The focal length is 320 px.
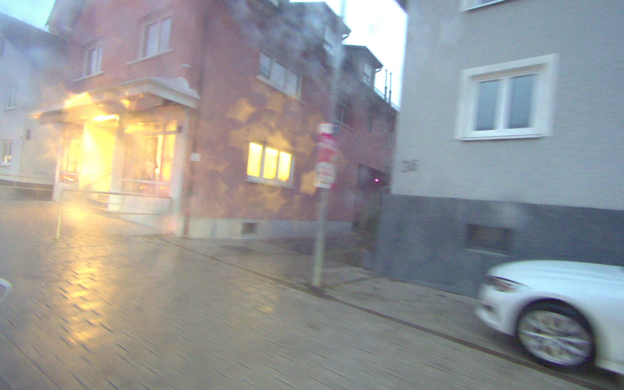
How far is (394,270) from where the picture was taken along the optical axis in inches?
257

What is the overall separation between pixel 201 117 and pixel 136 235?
10.9 ft

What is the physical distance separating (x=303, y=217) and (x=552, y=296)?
399 inches

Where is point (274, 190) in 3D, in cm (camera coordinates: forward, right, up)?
(1133, -138, 45)

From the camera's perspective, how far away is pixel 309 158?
12863 mm

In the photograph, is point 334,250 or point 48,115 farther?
point 48,115

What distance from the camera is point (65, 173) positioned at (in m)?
12.6

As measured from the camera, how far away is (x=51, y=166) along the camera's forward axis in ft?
54.0

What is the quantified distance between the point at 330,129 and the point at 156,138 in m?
8.10

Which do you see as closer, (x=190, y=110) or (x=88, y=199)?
(x=190, y=110)

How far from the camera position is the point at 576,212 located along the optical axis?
477cm

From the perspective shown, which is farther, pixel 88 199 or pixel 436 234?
pixel 88 199

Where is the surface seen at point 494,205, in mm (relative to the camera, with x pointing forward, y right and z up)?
(5457, 3073, -32)

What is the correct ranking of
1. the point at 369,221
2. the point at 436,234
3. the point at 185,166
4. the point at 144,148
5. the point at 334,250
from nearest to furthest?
the point at 436,234
the point at 369,221
the point at 185,166
the point at 144,148
the point at 334,250

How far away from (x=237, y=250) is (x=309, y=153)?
4.91 meters

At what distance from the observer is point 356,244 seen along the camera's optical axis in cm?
1327

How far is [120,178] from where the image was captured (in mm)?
9980

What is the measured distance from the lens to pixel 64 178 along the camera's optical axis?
1263 cm

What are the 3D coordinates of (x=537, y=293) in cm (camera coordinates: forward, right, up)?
(328, 229, -88)

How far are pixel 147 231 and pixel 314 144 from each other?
23.2ft

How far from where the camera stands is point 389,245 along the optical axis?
6.68 metres

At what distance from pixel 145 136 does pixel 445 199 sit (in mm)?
8360

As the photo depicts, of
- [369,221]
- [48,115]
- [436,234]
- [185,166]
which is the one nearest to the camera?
[436,234]
